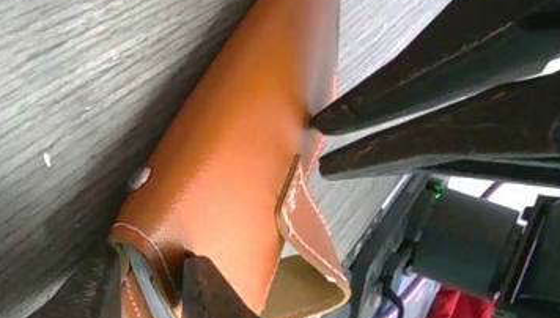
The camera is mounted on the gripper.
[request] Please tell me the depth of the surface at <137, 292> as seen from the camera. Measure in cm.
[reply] Roughly 14.7cm from the viewpoint.
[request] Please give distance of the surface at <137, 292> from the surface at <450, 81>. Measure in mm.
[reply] My estimate is 91mm.
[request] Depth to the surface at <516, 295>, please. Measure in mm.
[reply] 427mm or so.
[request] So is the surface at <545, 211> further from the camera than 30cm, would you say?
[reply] yes
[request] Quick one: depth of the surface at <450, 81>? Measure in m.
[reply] I'd say 0.176m.
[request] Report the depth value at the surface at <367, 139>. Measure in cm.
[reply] Depth: 18.9cm.
